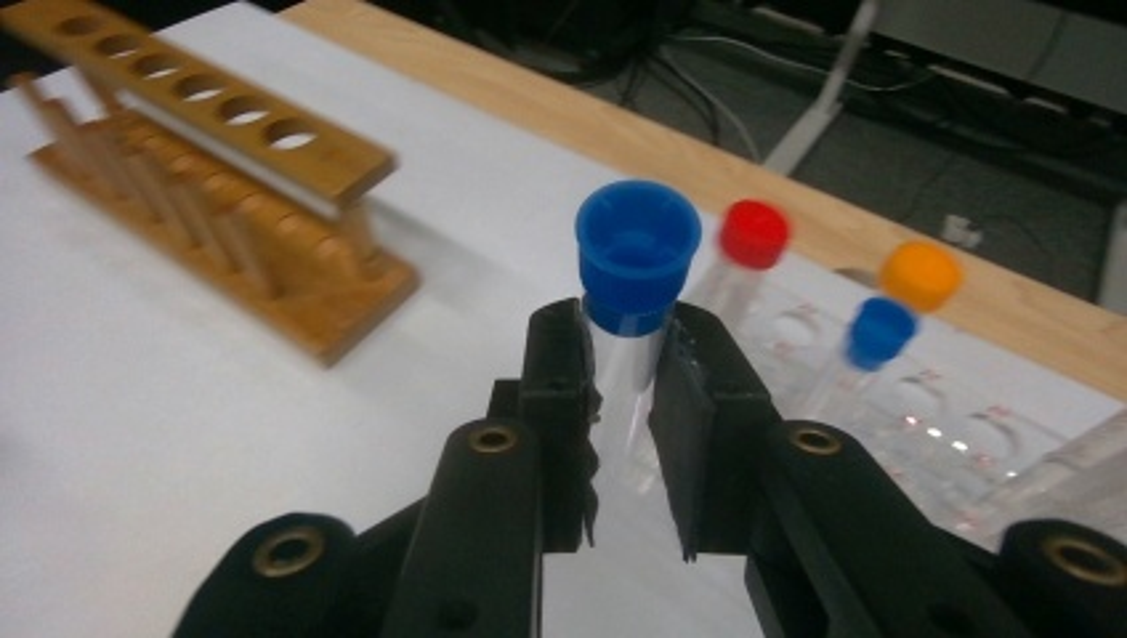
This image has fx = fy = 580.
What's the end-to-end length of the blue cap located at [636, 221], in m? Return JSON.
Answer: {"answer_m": 0.021}
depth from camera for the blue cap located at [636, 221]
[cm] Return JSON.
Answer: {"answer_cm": 7.4}
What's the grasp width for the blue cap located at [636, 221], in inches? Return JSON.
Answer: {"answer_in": 0.5}
